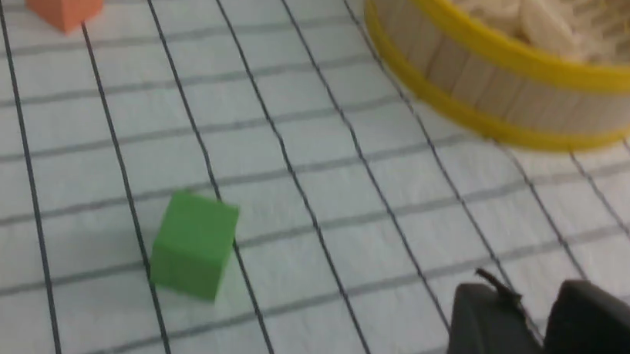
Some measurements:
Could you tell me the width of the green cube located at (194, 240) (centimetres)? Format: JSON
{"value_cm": 3.7}

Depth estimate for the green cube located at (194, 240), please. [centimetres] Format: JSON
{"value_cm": 33.8}

